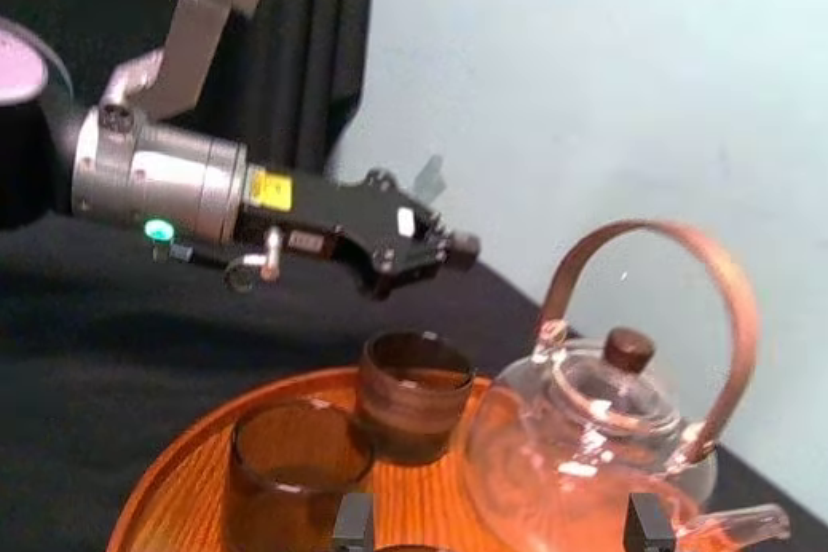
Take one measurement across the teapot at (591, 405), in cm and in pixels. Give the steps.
Real span ≈ 14.8 cm
Opposite edges: (473, 423), (747, 383)
Span in the image = √((747 - 473)² + (423 - 383)²) = 277 px
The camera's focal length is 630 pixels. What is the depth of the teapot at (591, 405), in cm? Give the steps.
Distance from the camera = focal length × real span / span in the image = 630 × 14.8 / 277 = 33.7 cm
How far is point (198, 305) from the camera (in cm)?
50.7
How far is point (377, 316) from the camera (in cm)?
56.9
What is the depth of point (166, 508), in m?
0.312
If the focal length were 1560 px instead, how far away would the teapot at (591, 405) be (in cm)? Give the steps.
Distance from the camera = focal length × real span / span in the image = 1560 × 14.8 / 277 = 83.4 cm
